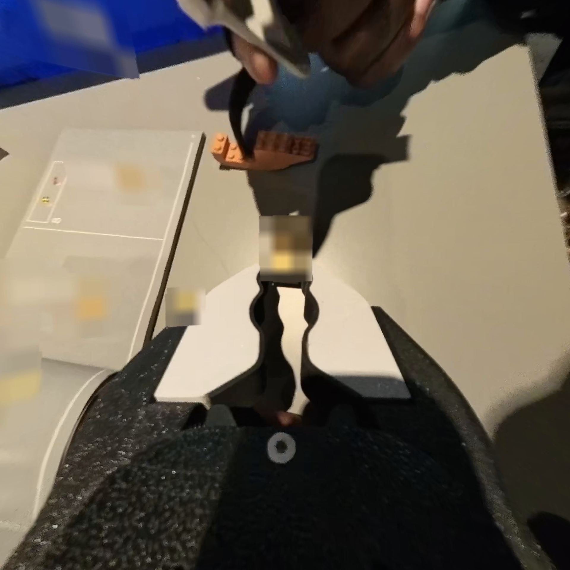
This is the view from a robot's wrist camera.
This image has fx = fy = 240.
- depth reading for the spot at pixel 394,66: 139 mm
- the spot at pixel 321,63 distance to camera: 199 mm
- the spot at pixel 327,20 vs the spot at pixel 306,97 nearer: The spot at pixel 327,20
